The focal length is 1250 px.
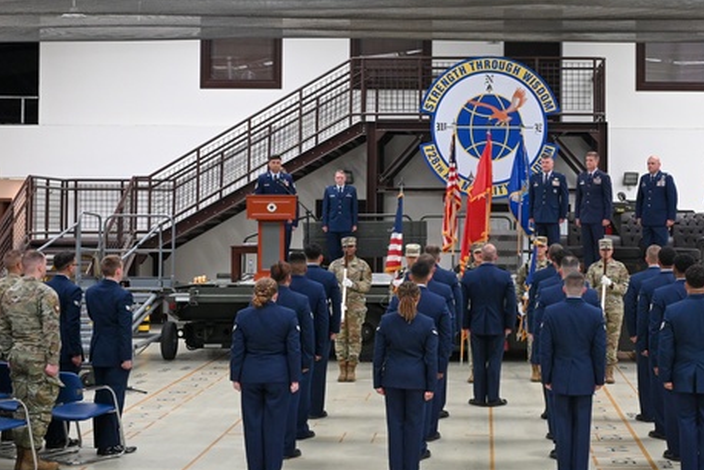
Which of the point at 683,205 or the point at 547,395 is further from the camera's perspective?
the point at 683,205

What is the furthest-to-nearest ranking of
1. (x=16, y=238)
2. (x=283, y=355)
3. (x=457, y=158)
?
(x=16, y=238) → (x=457, y=158) → (x=283, y=355)

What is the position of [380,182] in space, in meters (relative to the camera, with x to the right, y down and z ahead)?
(0.53, -0.98, 23.15)

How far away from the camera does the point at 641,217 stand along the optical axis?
57.3ft

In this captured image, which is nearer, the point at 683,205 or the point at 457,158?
the point at 457,158

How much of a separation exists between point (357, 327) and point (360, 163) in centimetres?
891

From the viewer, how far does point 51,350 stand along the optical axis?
33.3 feet

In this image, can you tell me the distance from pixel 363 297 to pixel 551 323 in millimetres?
6289

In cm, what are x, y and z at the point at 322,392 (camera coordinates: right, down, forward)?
(-28, 156, 1277)

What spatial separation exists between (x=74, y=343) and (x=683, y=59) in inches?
648

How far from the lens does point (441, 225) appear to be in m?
24.3

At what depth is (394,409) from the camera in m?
9.71

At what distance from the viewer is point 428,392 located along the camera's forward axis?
989 cm

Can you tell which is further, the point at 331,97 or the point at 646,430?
the point at 331,97

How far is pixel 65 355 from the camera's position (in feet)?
37.2

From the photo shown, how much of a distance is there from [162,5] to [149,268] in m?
11.8

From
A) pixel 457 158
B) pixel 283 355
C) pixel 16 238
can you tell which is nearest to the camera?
pixel 283 355

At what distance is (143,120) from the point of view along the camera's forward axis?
2538 centimetres

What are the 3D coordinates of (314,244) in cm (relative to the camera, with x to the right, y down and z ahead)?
(-59, 15, 2051)

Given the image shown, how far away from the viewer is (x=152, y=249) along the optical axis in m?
22.0

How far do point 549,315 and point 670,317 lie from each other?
0.92 meters

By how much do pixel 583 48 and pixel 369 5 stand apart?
41.6 feet

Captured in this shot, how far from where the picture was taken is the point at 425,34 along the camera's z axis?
13.7 metres
